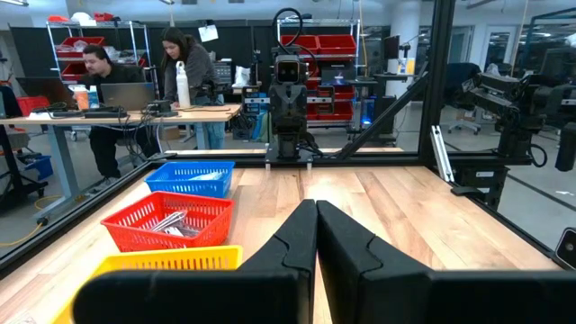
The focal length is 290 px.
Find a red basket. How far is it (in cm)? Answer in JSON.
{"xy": [202, 208], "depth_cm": 46.6}
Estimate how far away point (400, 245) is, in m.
0.43
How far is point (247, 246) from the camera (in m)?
0.43
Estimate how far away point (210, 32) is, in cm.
371.6
